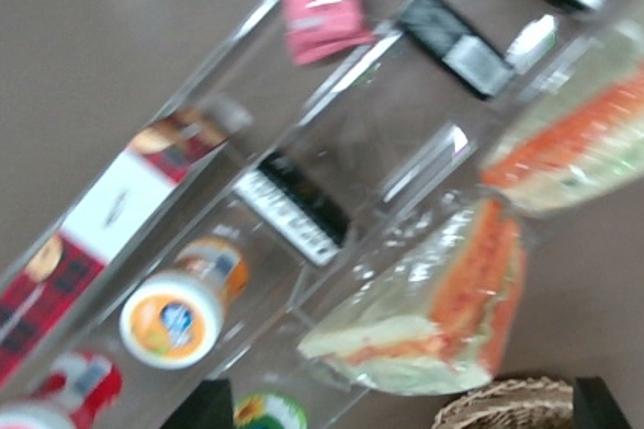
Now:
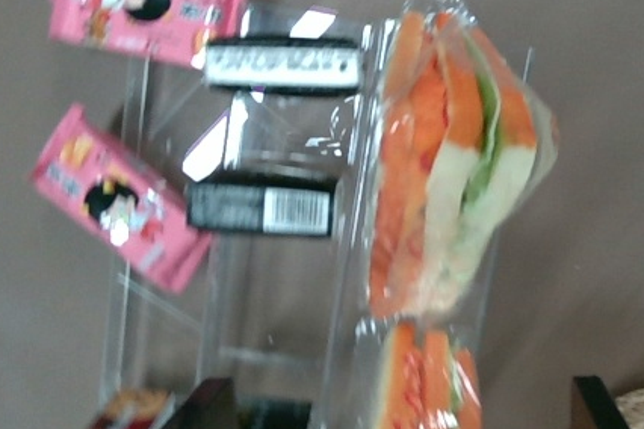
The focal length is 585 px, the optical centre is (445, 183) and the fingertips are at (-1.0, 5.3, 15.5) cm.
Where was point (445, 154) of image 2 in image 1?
out of view
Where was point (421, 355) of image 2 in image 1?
[498, 229]
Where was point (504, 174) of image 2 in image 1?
out of view
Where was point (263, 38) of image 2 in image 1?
out of view
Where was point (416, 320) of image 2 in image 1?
[508, 203]
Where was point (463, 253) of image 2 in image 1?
[611, 172]
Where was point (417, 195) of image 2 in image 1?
[628, 108]
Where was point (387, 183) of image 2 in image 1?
[621, 83]
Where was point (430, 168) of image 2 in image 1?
out of view
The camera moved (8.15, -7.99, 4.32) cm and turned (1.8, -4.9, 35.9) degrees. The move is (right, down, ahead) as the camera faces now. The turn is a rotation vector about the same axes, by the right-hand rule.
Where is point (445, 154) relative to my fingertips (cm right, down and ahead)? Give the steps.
Match in image 1: out of view, so can't triangulate
Estimated depth ~ 18.6 cm
Right of the camera = (x - centre x) * depth / focal length = (445 - 445) * 18.6 / 585 = 0.0 cm
Down from the camera = (y - centre y) * depth / focal length = (154 - 183) * 18.6 / 585 = -0.9 cm
From the fingertips = (right, down, depth) - fingertips = (0.0, -0.9, 18.6) - (-1.0, 5.3, 15.5) = (1.0, -6.2, 3.1) cm
Between the fingers? no
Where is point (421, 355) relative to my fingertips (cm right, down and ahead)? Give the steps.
Match in image 1: (498, 229)
Lens distortion: small
Corrected for the turn = (498, 229) rotated by (-1.8, 4.9, -35.9) degrees = (569, 191)
Disparity in y = 191 - 355 = -164 px
Pixels from centre = 191 - 183 = 8 px
Depth = (focal length * move down - pixels from centre * move ahead) / disparity = (585 * (-7.99) - 8 * 4.32) / (-164) = (-4674.15 - 34.56) / (-164) = -4708.71 / (-164) = 28.7 cm
Right of the camera = (x - centre x) * depth / focal length = (421 - 445) * 28.7 / 585 = -1.2 cm
Down from the camera = (y - centre y) * depth / focal length = (355 - 183) * 28.7 / 585 = 8.4 cm
From the fingertips = (right, down, depth) - fingertips = (-1.2, 8.4, 28.7) - (-1.0, 5.3, 15.5) = (-0.2, 3.1, 13.2) cm
Between the fingers? no
